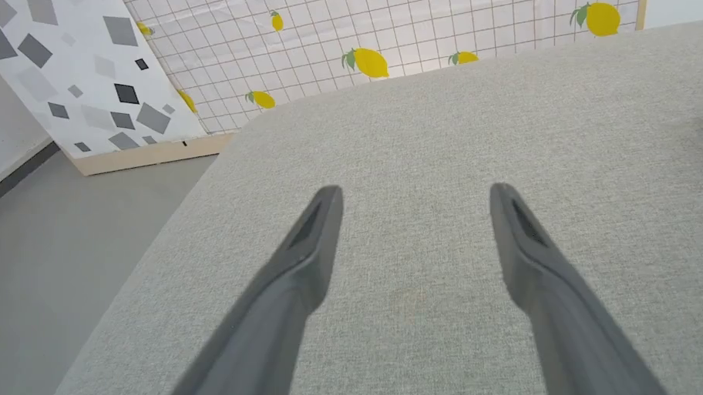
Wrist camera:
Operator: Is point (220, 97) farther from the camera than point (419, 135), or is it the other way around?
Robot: point (220, 97)
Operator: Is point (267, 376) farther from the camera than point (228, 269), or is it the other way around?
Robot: point (228, 269)
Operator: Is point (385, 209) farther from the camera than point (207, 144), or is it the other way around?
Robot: point (207, 144)
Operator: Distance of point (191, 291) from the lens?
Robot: 310 mm
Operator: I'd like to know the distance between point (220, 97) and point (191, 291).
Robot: 946 mm
